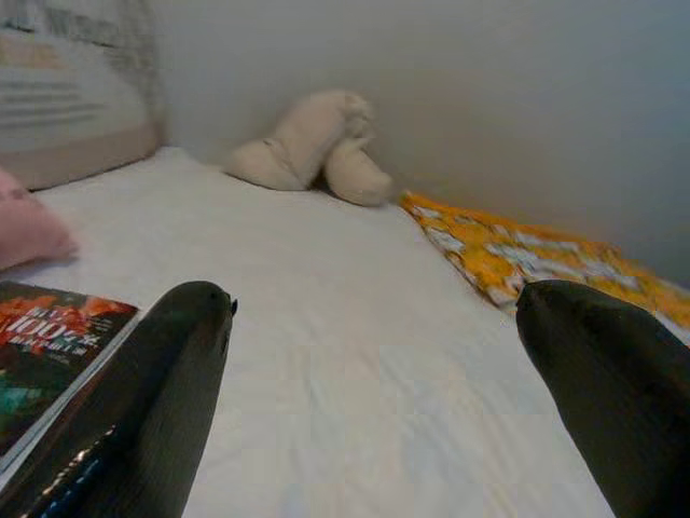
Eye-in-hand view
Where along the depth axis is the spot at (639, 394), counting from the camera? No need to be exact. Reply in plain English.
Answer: 65 millimeters from the camera.
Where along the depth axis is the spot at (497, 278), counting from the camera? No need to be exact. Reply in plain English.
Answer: 840 millimeters from the camera.
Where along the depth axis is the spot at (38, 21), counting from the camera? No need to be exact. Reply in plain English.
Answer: 750 millimeters from the camera.
